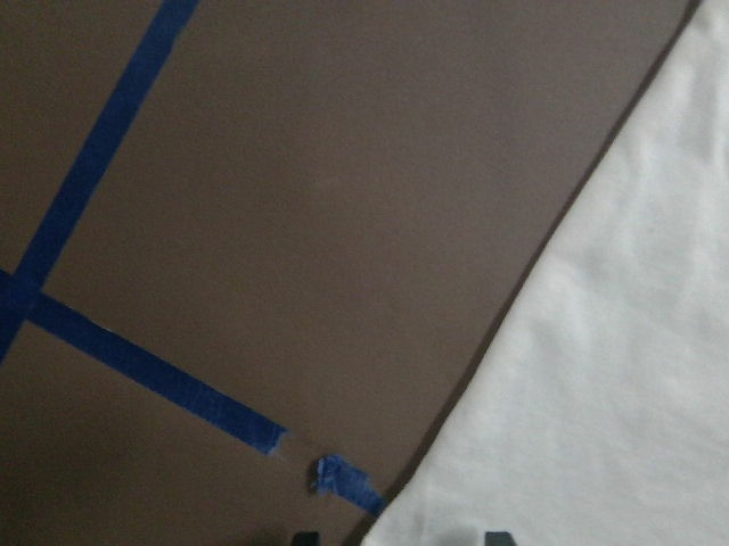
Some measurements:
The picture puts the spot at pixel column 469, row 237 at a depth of 0.16 m.
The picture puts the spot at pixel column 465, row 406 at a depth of 0.16 m.
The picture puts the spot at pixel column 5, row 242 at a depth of 0.16 m.
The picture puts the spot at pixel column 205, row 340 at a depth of 0.16 m.
